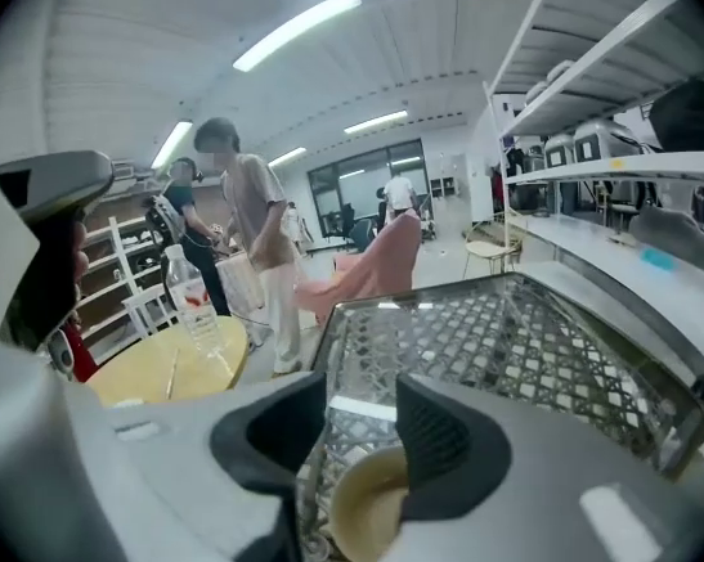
Work out how far the spot at pixel (273, 288) is from the camera's viewpoint.
[A] 55 cm [B] 471 cm [C] 230 cm [D] 112 cm
Answer: D
If you stretched a string from the spot at pixel (282, 145) straight to the spot at pixel (209, 232), how long would it be?
[A] 192 cm [B] 89 cm [C] 411 cm [D] 881 cm
Answer: C
How much distance separates the camera from the spot at pixel (297, 142)?
[A] 418 cm [B] 158 cm [C] 257 cm
Answer: A
Which is farther from the spot the photo was taken from, the spot at pixel (260, 302) or the spot at pixel (516, 192)?
[A] the spot at pixel (516, 192) [B] the spot at pixel (260, 302)
Answer: A
how about the spot at pixel (282, 145), is it farther than 800 cm from the camera
[A] Yes [B] No
Answer: B
Compare the depth of the spot at pixel (209, 232) and the spot at pixel (430, 360); which is closer to the camera?
[A] the spot at pixel (209, 232) [B] the spot at pixel (430, 360)
Answer: B
How much distance lies between the spot at pixel (297, 142) and the spot at pixel (430, 360), point to point?
[A] 275 cm [B] 549 cm [C] 138 cm [D] 69 cm
Answer: B
